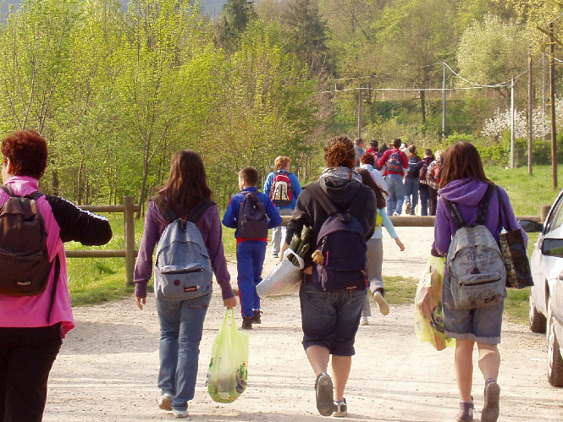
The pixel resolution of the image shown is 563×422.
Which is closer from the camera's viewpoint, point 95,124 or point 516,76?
point 95,124

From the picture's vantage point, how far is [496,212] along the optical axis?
20.1 feet

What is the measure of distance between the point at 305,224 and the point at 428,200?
19135 mm

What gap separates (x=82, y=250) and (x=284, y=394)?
6900 mm

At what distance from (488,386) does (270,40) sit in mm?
52355

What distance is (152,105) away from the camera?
30.1 meters

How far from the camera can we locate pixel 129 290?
44.3 ft

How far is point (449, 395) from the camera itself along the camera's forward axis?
7242 millimetres

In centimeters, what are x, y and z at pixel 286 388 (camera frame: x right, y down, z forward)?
(4, 152, 745)

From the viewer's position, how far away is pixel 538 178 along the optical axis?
161 feet

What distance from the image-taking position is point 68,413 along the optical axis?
642 cm

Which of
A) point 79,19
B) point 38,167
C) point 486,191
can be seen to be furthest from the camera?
point 79,19

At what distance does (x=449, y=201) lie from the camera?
6.12 meters

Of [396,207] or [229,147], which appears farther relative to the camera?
[229,147]

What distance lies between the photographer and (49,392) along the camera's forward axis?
715cm

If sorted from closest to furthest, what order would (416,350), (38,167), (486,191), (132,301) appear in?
(38,167), (486,191), (416,350), (132,301)

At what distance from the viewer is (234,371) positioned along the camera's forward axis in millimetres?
6337

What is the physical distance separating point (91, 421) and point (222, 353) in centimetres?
106

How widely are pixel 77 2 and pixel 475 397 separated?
81.7 feet

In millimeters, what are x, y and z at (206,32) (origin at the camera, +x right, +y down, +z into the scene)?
(-3455, -8198, 39240)

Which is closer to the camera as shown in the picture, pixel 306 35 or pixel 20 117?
pixel 20 117

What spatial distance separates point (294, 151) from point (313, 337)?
4132 cm

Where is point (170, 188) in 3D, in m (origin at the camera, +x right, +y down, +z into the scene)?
(-0.80, -0.17, 6.21)
